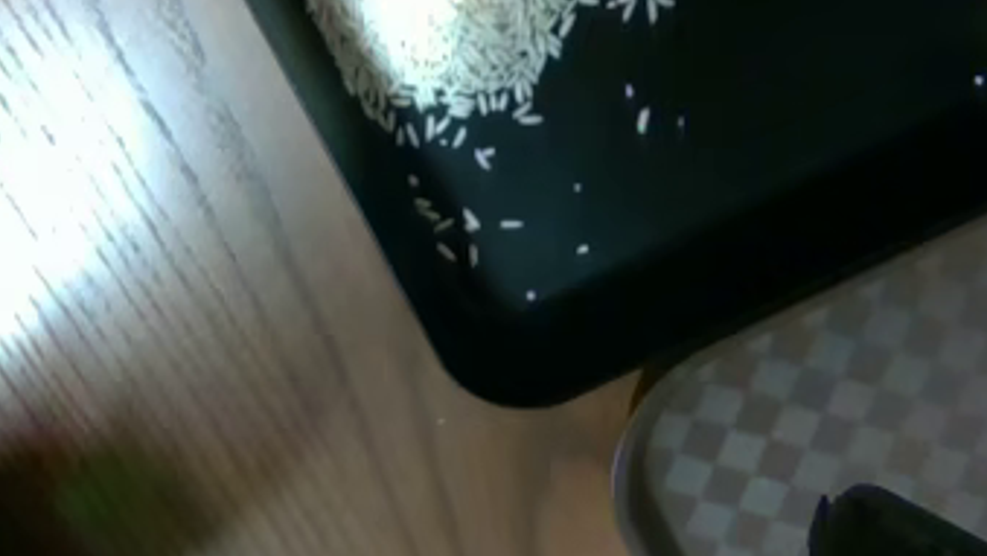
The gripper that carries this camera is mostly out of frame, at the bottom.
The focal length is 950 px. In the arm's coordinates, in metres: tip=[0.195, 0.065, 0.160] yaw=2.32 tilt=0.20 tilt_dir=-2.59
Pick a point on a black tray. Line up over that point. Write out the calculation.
Black tray: at (904, 50)
Where the gripper would land: (345, 188)
Error right in the picture ≈ 0.149 m
Error up in the picture ≈ 0.036 m
Picture right, in the arm's axes = (cos(yaw), sin(yaw)) = (cos(2.32), sin(2.32)) = (-0.681, 0.732)
Picture up, in the arm's axes = (-sin(yaw), cos(yaw)) = (-0.732, -0.681)
Move = error right × picture right + error up × picture up = 0.149 × (-0.681, 0.732) + 0.036 × (-0.732, -0.681) = (-0.128, 0.085) m
Target = tip + move = (0.195, 0.065) + (-0.128, 0.085) = (0.067, 0.150) m
Length of the move = √((-0.128)² + 0.085²) = 0.154 m
Already lined up (within 0.02 m)? 0.154 ≥ 0.02, so no
